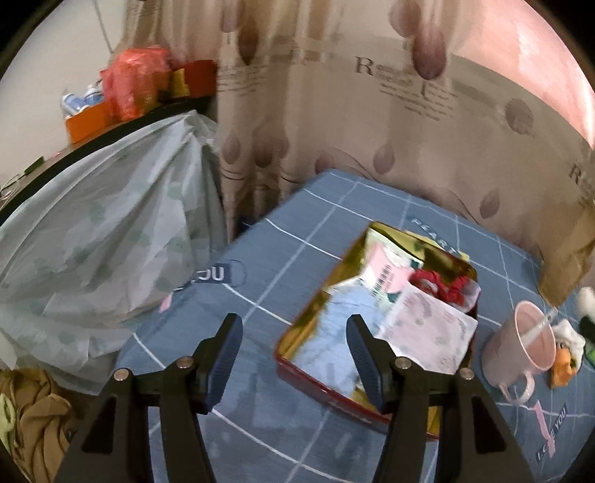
The point at 474,149 lies at roughly 324 mm from the camera.
Of the point at 422,304 and the point at 183,377, the camera is closer to the point at 183,377.
In this image, the depth of the point at 353,387 is roughly 176 mm.
As far as I can tell, the point at 168,331 is 217 mm from the camera.
From the lens, the point at 160,93 is about 453 mm away.
The distance from the camera to the point at 281,218 is 365 mm.
